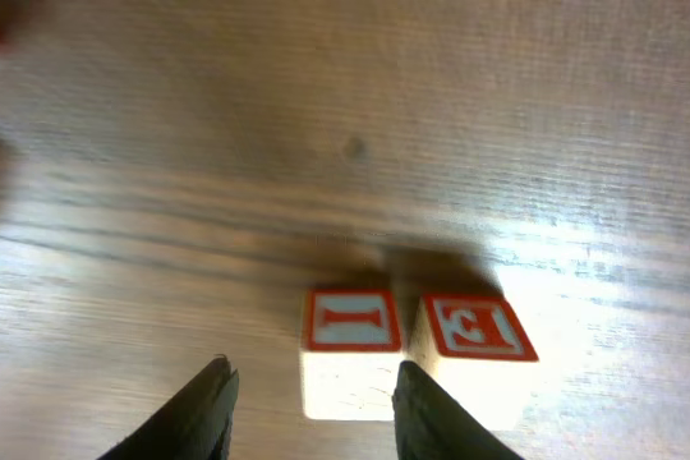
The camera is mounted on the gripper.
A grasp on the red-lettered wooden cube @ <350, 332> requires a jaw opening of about 2.9 centimetres.
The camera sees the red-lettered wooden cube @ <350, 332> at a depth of 12.5 centimetres.
